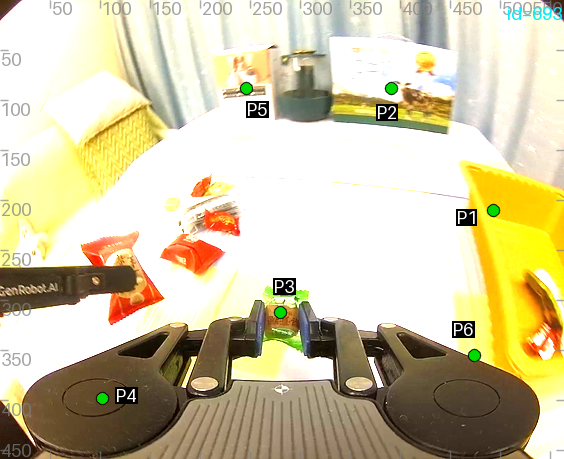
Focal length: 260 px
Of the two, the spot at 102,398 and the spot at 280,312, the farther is the spot at 280,312.
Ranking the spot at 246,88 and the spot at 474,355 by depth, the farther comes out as the spot at 246,88.
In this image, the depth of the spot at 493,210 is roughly 271 millimeters.
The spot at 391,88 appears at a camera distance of 456 millimeters.
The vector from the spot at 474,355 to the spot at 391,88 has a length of 518 millimeters.
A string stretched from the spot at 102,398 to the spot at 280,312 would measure 99 millimeters.
